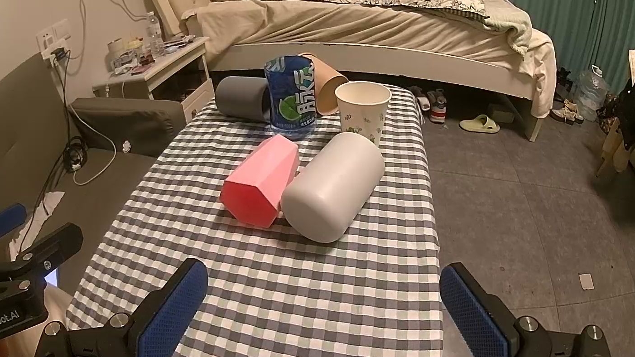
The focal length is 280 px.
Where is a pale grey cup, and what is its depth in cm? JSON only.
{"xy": [324, 198], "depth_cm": 23.5}
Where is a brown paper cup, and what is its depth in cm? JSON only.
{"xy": [329, 78], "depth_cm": 39.9}
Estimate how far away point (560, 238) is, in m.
0.800
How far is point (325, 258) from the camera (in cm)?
26.1
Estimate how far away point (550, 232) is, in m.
0.829
